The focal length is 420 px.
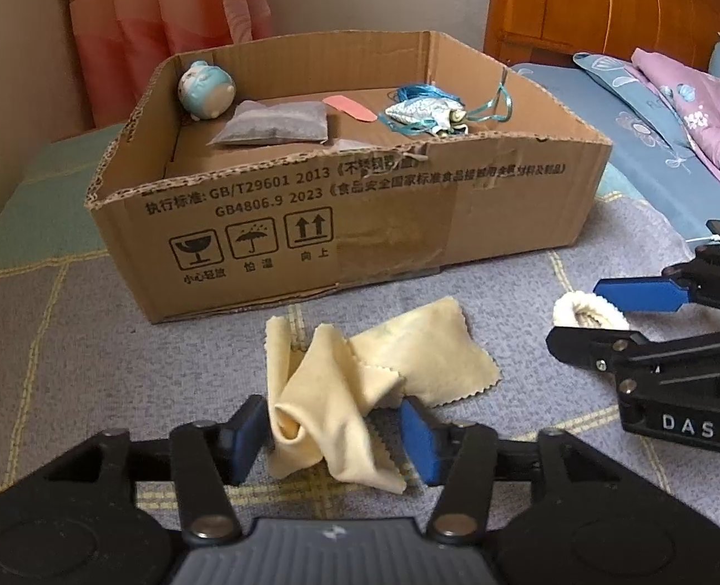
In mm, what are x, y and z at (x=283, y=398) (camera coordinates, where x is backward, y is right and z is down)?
(-128, -24, 34)

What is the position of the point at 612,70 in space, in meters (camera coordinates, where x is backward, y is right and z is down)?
(-0.808, 0.661, -0.574)

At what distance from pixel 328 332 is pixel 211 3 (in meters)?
0.624

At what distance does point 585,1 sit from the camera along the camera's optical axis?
79.8 cm

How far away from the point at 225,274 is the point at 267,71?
0.819 ft

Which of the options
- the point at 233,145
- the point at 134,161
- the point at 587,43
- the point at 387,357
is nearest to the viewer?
the point at 387,357

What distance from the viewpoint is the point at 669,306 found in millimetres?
165

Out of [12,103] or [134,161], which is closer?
[134,161]

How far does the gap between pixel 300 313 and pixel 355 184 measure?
0.228 ft

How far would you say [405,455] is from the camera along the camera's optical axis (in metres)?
0.151

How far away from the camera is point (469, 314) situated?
0.671ft

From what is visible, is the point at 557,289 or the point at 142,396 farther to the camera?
the point at 557,289

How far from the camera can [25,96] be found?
1.077 ft

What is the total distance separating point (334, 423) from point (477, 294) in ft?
0.388

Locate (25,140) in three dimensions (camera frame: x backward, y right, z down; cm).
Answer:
(-33.4, -37.9, -18.0)

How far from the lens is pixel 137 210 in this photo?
14.0 centimetres

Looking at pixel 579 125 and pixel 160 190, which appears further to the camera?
pixel 579 125

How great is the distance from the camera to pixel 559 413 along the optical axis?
0.168 m

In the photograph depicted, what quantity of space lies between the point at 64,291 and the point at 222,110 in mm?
197

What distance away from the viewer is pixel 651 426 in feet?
0.360

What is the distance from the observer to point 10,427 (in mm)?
143

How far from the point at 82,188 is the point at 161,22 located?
1.301 feet

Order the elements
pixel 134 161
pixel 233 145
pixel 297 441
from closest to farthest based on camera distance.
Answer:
pixel 297 441
pixel 134 161
pixel 233 145
